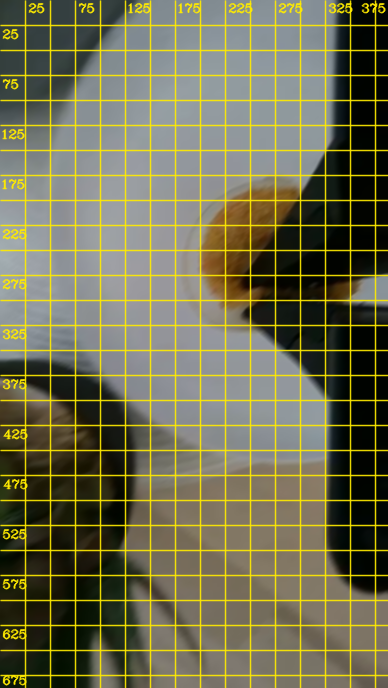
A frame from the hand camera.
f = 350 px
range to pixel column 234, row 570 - 0.188m
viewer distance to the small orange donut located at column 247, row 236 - 0.104m
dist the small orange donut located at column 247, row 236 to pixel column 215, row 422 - 0.090m
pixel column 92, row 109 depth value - 0.139m
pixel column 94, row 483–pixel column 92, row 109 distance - 0.145m
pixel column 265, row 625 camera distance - 0.192m
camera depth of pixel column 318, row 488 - 0.174m
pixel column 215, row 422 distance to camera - 0.162m
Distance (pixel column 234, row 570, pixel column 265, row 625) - 0.038m
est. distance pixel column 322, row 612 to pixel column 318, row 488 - 0.076m
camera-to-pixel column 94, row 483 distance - 0.125m
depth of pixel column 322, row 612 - 0.188m
